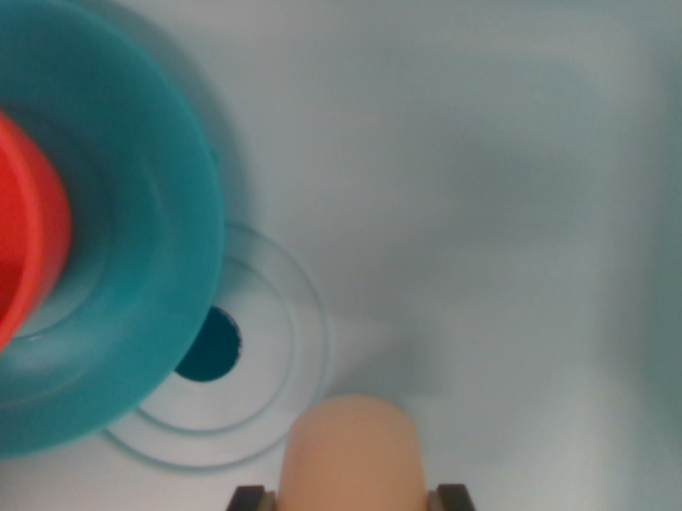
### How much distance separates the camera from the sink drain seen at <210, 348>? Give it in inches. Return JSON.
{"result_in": 7.1}

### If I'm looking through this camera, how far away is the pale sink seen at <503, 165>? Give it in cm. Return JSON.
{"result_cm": 17.8}

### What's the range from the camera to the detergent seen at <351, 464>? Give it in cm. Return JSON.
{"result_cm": 14.0}

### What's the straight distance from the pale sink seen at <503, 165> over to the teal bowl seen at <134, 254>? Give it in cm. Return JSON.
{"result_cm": 8.5}

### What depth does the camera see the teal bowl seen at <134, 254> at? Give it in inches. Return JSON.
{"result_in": 6.6}

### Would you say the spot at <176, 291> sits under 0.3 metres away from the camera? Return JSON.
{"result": true}

